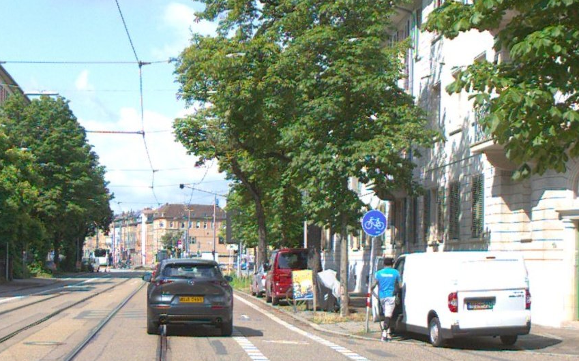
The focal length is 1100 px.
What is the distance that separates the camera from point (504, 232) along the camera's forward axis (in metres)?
30.1

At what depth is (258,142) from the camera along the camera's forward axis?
36.9 meters

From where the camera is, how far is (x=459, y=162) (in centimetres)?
3450

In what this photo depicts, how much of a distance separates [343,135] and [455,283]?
9443 mm

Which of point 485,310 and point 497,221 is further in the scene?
point 497,221

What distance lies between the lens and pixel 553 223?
89.4 ft

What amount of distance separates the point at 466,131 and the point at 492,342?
11339mm

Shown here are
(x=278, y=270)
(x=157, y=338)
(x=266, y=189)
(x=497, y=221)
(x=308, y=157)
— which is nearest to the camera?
(x=157, y=338)

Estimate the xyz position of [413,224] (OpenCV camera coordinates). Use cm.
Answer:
(455, 155, 4101)

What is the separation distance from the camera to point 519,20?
13253 millimetres

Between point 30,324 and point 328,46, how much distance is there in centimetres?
1517

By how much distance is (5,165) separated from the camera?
7040cm

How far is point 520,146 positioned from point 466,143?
20.7m

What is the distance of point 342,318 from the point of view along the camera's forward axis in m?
29.8

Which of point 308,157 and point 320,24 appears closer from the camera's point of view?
point 320,24

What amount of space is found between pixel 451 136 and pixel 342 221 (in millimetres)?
6488

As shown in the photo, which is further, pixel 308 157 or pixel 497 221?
pixel 308 157

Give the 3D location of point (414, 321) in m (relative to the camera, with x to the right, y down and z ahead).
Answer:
(2.76, 2.98, 24.56)

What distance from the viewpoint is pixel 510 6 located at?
1256cm

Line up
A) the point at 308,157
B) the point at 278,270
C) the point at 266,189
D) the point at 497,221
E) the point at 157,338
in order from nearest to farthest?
the point at 157,338 → the point at 497,221 → the point at 308,157 → the point at 278,270 → the point at 266,189

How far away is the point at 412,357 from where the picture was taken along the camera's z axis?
60.8 ft

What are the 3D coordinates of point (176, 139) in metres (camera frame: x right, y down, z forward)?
(-5.45, -1.91, 53.13)

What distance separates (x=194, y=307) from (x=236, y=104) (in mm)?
13309
